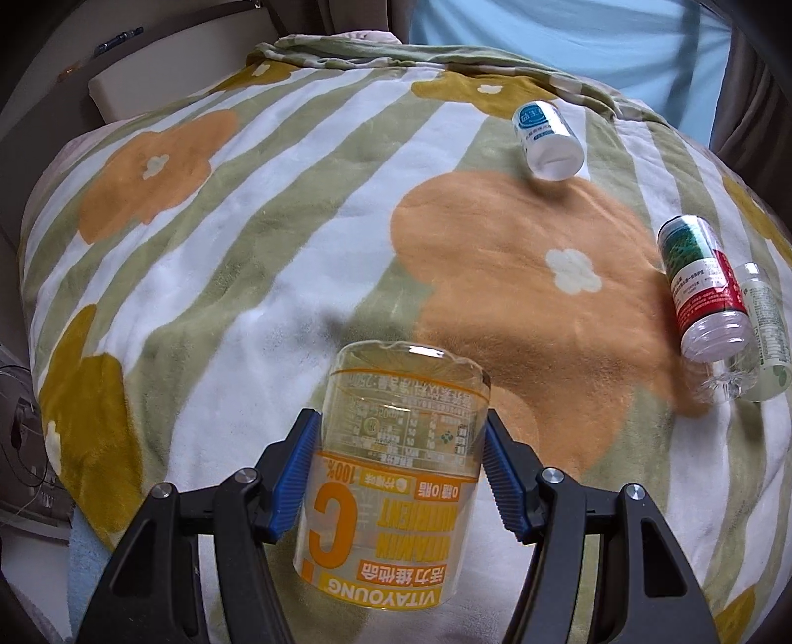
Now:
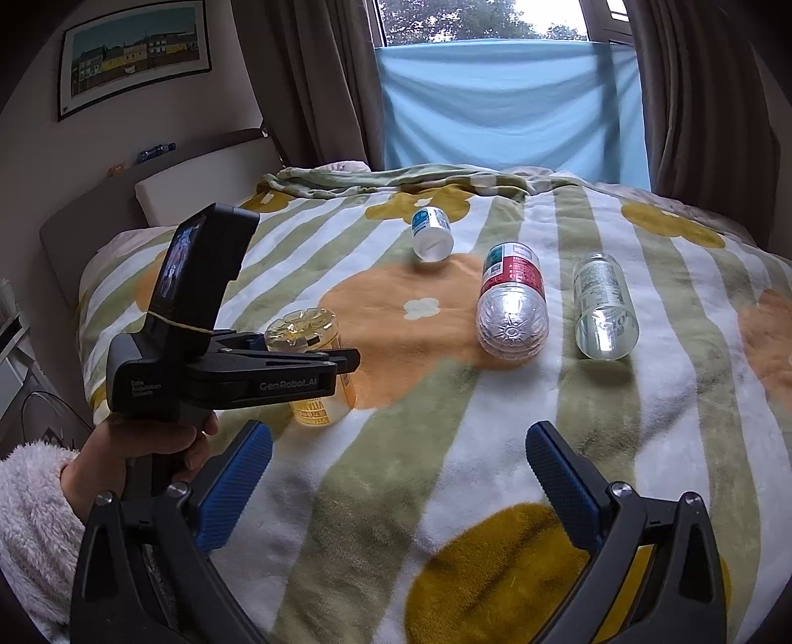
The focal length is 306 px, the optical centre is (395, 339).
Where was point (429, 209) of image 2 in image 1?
[545, 108]
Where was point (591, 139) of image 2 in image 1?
[659, 77]
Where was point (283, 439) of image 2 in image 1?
hidden
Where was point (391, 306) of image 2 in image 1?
[527, 256]
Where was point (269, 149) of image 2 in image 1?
[262, 23]
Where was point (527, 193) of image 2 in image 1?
[615, 115]
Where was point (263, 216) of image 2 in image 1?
[256, 88]
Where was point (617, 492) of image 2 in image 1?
on the gripper
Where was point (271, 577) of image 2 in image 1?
out of view
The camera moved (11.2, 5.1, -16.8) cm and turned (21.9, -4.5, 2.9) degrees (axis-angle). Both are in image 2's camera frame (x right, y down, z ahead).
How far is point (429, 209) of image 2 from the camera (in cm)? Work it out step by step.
Match in image 1: (545, 108)
Lens distortion: too large to triangulate
Depth by eye ≈ 44.5 cm
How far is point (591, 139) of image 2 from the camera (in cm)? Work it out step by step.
Match in image 1: (659, 77)
Lens distortion: too large to triangulate
Depth by eye ≈ 76.6 cm
